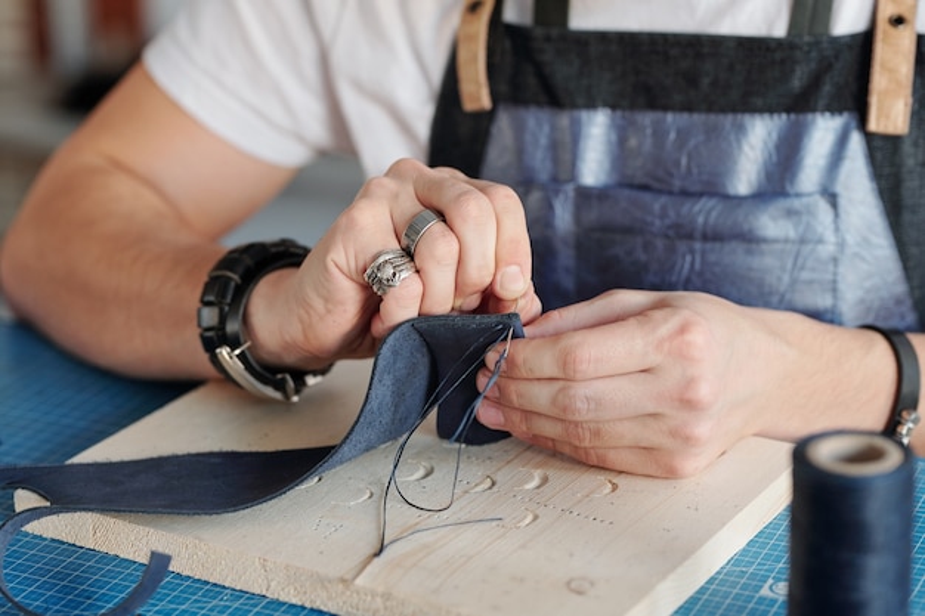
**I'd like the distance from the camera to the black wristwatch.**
0.933m.

